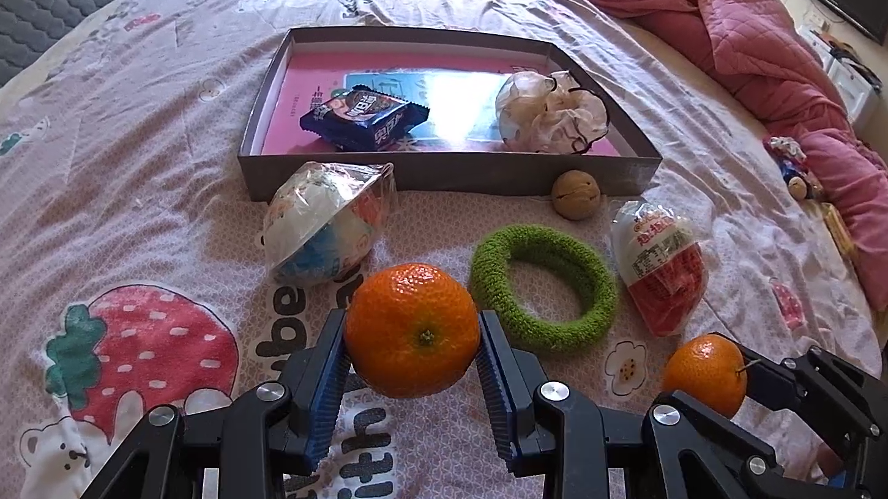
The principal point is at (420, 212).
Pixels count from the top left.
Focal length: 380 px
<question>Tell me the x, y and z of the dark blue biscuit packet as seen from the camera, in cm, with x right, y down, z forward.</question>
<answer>-3.3, -6.7, 23.5</answer>
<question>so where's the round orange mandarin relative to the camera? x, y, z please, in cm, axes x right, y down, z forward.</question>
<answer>-0.1, 2.8, 9.4</answer>
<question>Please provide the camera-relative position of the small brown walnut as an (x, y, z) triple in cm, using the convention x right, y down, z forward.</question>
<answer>9.8, -1.6, 22.1</answer>
